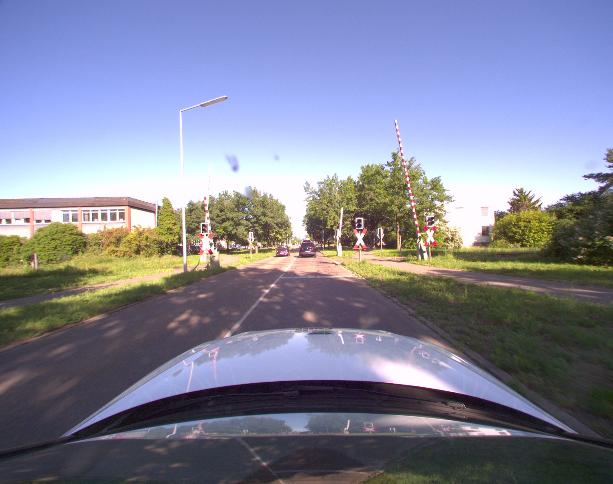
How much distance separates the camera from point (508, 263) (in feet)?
36.3

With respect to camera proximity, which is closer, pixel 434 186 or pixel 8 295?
pixel 8 295

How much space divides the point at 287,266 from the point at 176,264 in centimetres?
1160

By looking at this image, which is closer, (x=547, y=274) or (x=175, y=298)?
(x=175, y=298)

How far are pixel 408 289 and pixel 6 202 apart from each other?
49954 mm

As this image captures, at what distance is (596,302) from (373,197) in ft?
85.3

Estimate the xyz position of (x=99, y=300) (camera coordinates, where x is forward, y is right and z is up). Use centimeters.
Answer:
(605, -557, -157)

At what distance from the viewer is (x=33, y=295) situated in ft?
26.4

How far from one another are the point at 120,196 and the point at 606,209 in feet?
147

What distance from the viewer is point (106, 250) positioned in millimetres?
23896

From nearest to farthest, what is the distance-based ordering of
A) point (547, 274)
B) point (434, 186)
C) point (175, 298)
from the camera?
point (175, 298)
point (547, 274)
point (434, 186)

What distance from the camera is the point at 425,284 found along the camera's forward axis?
6.91 meters

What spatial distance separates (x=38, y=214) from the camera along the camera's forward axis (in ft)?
101

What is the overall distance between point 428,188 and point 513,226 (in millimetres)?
17314

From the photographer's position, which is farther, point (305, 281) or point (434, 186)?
point (434, 186)

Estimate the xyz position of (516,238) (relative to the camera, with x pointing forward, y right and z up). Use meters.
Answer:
(34.43, 30.84, 0.32)

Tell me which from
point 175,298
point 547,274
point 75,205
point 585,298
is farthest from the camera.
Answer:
point 75,205

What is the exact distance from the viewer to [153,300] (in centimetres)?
683

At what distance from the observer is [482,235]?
3960 cm

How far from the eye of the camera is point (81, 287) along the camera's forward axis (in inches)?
379

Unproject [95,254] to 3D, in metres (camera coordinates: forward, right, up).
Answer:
(23.83, -22.33, -1.38)

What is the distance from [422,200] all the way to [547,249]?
571 inches

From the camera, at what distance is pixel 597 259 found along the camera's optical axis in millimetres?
9000
